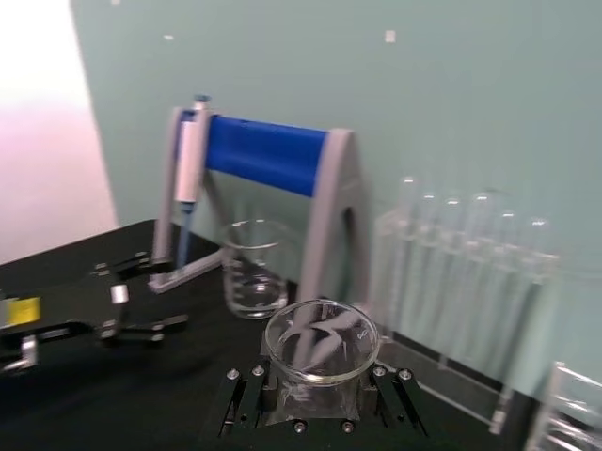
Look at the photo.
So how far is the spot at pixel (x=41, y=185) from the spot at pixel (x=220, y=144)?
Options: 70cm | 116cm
70cm
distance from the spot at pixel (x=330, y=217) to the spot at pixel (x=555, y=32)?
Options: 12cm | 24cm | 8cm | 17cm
24cm
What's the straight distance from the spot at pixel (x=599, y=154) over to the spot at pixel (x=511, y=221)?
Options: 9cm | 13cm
9cm
